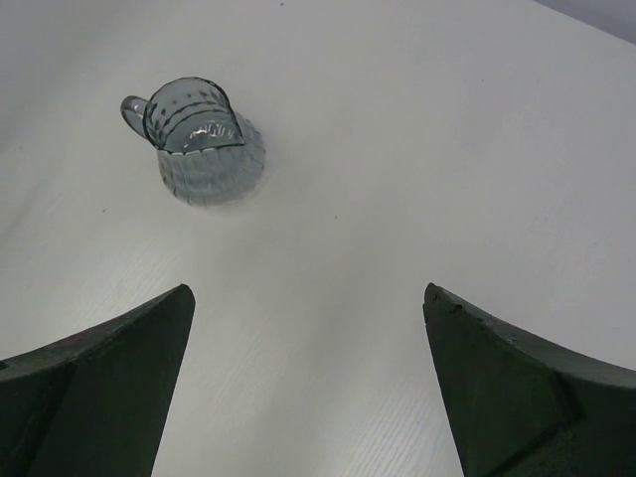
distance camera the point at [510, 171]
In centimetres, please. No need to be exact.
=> approximately 40 centimetres
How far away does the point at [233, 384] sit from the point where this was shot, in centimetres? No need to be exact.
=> approximately 35 centimetres
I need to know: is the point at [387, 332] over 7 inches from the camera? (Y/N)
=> Y
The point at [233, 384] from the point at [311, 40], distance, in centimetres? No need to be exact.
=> approximately 39 centimetres
